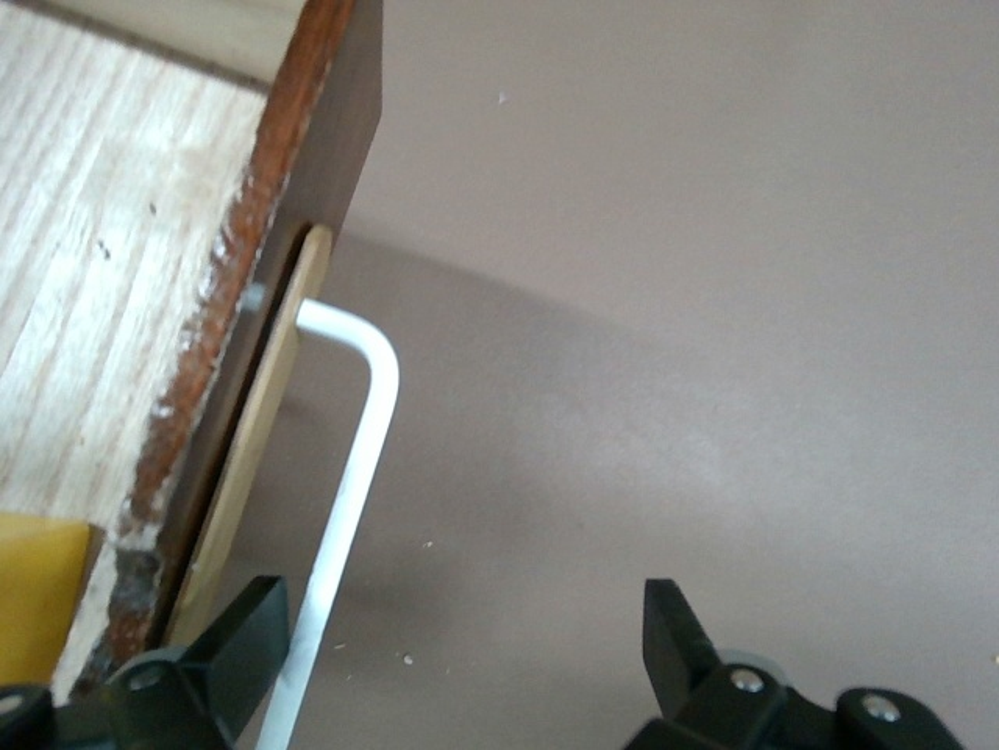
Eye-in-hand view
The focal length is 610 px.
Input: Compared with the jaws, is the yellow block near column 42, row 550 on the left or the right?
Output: Left.
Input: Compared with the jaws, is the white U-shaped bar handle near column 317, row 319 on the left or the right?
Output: Left.
